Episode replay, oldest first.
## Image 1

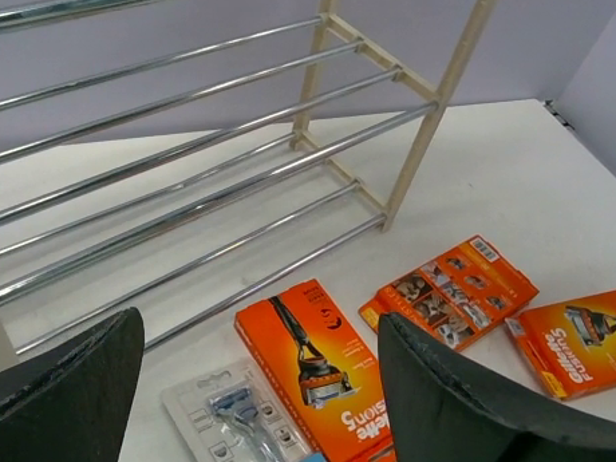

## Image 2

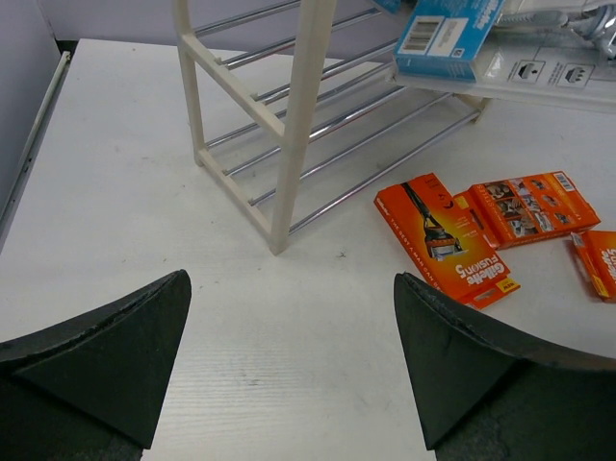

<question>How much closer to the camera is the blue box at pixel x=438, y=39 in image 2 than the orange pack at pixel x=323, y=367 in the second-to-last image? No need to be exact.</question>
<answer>221 mm</answer>
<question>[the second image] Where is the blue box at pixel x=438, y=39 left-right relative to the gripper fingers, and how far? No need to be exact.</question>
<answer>101 mm right</answer>
